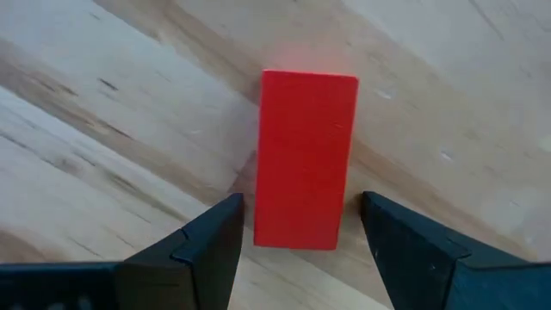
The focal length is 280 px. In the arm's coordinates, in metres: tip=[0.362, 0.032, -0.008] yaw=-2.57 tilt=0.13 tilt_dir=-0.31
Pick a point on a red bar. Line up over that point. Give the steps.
Red bar: pixel (306, 159)
Spot straight below the gripper: (307, 202)
Error right in the image ~ 0.000 m
Error up in the image ~ 0.022 m
Image right, in the arm's axes = (cos(yaw), sin(yaw)) = (cos(-2.57), sin(-2.57)) = (-0.841, -0.541)
Image up, in the arm's axes = (-sin(yaw), cos(yaw)) = (0.541, -0.841)
Move = error right * image right + error up * image up = 0.000 * (-0.841, -0.541) + 0.022 * (0.541, -0.841) = (0.012, -0.019) m
New position = tip + move = (0.362, 0.032) + (0.012, -0.019) = (0.374, 0.013) m
Length of the move = sqrt(0.012**2 + (-0.019)**2) = 0.022 m
Lined up to begin with (within 0.02 m)? 0.022 >= 0.02, so no
